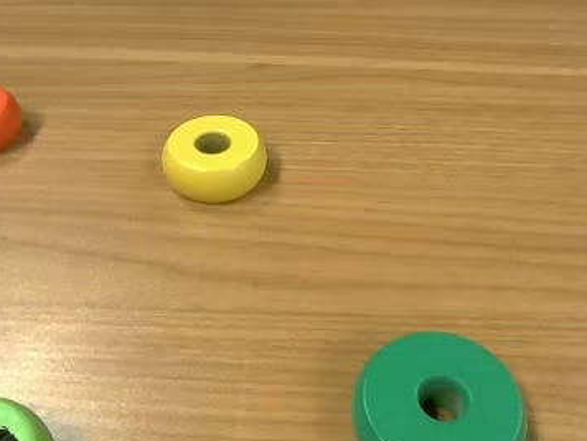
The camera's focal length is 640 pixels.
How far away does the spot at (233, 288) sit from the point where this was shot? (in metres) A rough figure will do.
0.27 m
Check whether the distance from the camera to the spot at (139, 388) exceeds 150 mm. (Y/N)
Y
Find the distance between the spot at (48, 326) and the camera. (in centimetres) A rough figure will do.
25 cm
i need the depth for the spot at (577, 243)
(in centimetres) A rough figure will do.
28 cm
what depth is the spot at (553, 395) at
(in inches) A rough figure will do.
9 in
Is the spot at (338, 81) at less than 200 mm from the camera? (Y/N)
N
